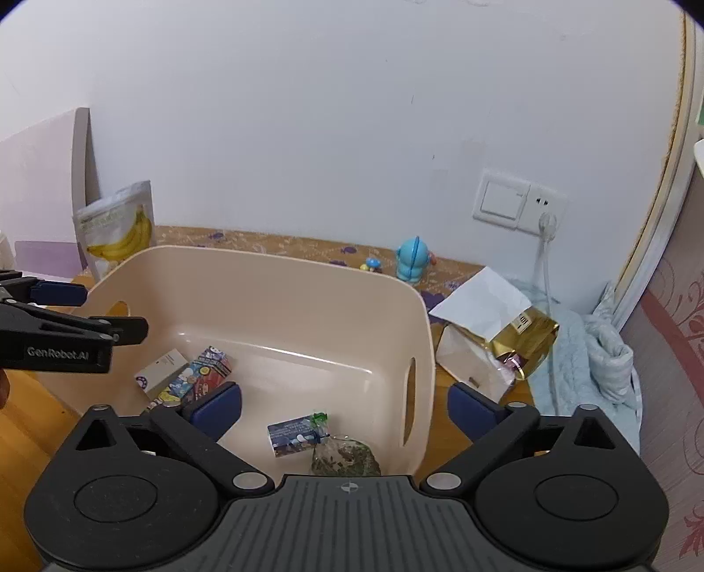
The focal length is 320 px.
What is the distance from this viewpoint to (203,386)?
0.979 feet

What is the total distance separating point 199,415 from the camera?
9.5 centimetres

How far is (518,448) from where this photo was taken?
72 millimetres

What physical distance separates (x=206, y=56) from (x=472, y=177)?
0.50 metres

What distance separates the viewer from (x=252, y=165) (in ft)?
1.68

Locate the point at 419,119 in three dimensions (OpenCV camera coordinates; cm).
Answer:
(10.9, -29.3, 43.9)

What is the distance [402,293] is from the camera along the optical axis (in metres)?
0.29

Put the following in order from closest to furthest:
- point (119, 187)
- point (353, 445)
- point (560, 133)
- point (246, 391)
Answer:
point (353, 445), point (246, 391), point (560, 133), point (119, 187)

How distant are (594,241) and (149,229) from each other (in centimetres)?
79.1

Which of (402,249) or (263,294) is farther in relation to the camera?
(402,249)

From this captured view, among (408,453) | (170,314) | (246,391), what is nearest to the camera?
(408,453)

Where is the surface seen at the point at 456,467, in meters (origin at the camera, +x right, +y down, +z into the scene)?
(0.023, 0.034, 0.062)

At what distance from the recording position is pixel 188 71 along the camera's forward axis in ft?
1.32

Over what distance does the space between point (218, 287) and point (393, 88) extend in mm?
381

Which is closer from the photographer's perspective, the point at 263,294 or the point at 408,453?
the point at 408,453

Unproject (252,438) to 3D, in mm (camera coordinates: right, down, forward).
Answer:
(-89, 119, 279)

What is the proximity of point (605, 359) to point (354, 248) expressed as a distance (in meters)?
0.47

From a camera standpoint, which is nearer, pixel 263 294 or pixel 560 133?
pixel 263 294

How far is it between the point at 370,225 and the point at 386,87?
24.1 cm

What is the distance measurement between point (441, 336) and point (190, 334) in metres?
0.29

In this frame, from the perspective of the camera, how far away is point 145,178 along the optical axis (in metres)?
0.54

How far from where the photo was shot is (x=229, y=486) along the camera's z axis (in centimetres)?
5.5

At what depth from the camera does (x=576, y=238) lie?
0.51 meters
